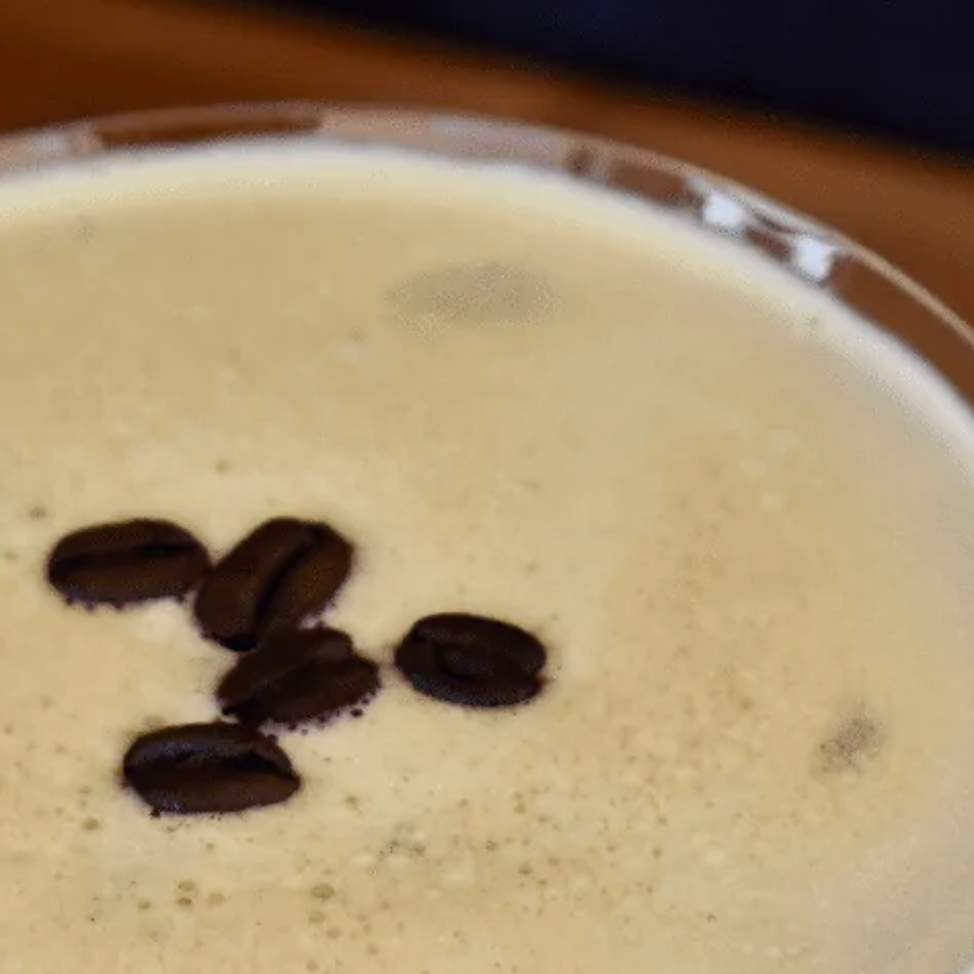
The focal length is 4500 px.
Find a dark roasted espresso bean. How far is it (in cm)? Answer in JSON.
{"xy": [206, 769], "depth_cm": 26.2}
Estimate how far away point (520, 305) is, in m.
0.306
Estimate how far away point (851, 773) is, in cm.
26.2
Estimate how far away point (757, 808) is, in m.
0.260
